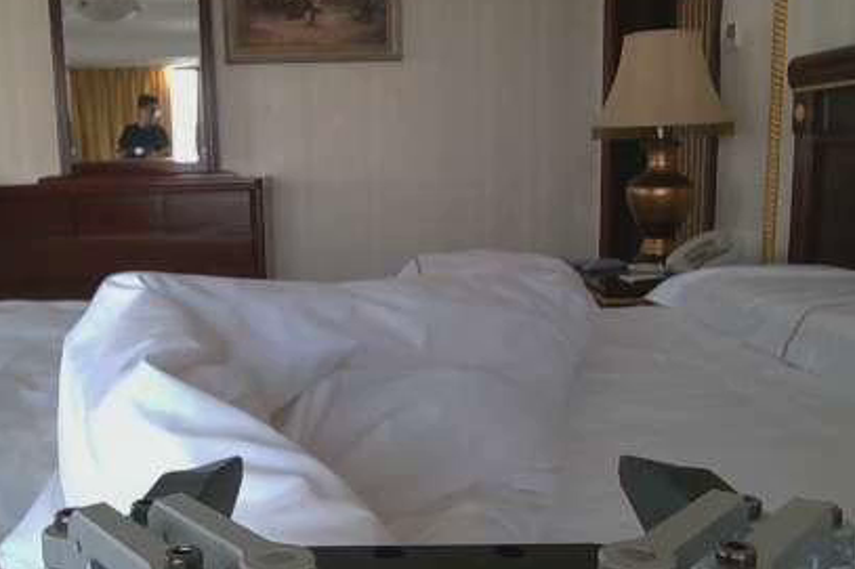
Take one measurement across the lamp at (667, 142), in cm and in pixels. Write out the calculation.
Physical span ≈ 56.6 cm
Edges: (631, 33), (688, 205)
Apparent span = sqrt((688 - 631)^2 + (205 - 33)^2) = 181 px
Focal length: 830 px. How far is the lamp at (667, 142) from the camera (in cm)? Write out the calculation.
Distance = focal length * physical span / apparent span = 830 * 56.6 / 181 = 259.5 cm
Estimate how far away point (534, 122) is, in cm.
386.5
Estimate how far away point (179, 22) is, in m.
3.646
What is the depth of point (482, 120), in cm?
385.0
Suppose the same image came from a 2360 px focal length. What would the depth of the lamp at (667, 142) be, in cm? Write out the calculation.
Distance = focal length * physical span / apparent span = 2360 * 56.6 / 181 = 738.0 cm
